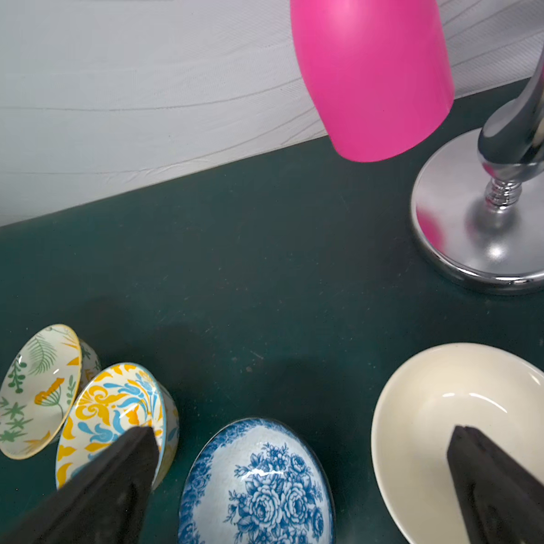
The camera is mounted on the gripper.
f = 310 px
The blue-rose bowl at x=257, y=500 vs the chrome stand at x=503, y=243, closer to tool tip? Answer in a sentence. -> Measured against the blue-rose bowl at x=257, y=500 and the chrome stand at x=503, y=243, the gripper tips sit closer to the blue-rose bowl.
